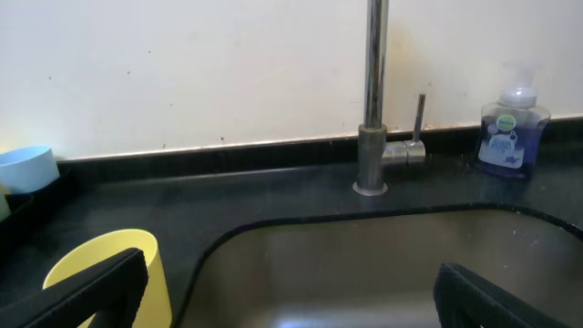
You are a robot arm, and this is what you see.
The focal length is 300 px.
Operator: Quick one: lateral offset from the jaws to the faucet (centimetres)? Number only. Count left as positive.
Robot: -11.3
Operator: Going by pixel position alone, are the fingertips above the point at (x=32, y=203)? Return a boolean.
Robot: False
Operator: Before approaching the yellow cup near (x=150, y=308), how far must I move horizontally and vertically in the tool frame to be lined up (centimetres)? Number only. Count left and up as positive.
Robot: (10.5, -12.0)
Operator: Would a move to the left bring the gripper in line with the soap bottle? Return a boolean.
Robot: False
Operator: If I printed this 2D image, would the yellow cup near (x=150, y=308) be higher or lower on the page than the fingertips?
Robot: Lower
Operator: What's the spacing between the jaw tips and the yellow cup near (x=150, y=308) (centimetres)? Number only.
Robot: 17.5
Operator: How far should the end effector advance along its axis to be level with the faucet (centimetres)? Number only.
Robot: 28.1
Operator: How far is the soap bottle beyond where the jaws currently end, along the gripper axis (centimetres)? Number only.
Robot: 31.2
